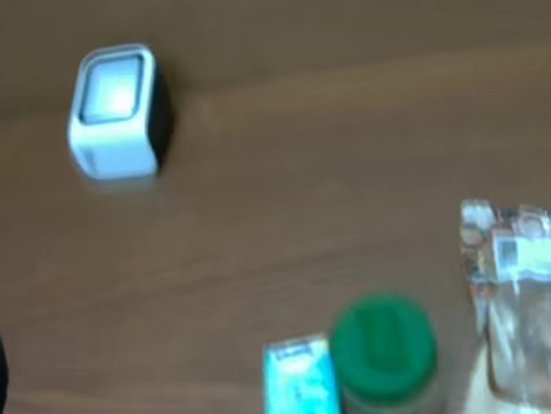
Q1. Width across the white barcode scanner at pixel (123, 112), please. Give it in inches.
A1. 4.1

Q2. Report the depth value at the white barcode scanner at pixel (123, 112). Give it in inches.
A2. 24.4

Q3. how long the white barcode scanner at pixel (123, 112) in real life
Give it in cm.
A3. 14.8

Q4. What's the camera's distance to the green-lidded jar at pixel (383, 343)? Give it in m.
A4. 0.359

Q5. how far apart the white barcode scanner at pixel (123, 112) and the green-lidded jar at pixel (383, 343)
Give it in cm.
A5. 38.6

